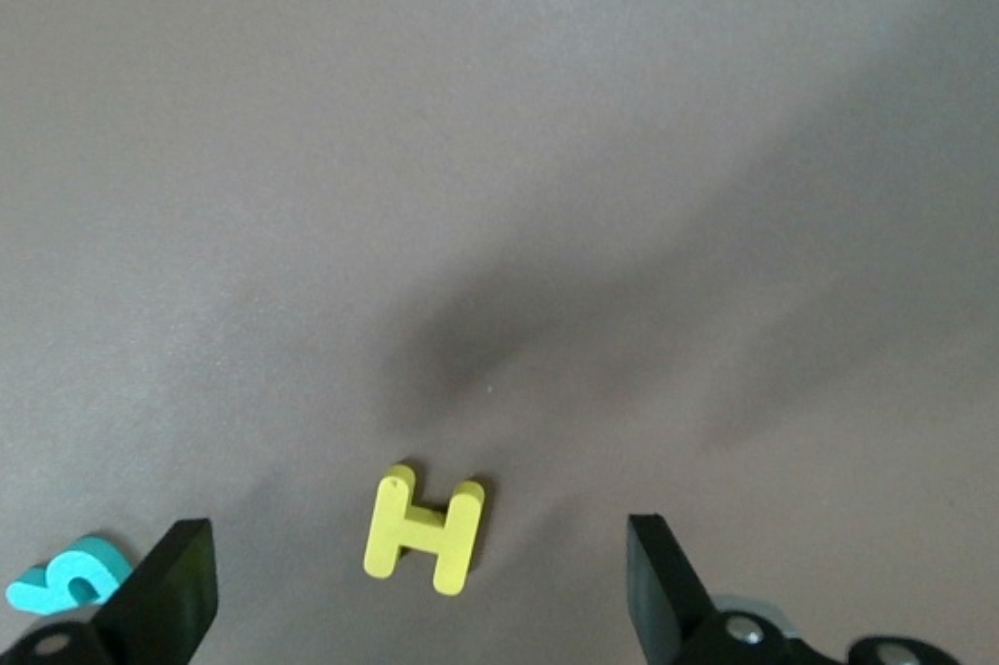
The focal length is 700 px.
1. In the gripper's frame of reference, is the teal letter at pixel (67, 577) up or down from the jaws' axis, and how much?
Shift 3.6 cm down.
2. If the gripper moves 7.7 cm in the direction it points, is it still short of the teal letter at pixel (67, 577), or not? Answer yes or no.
no
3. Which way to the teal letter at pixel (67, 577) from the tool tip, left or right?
My answer: left.
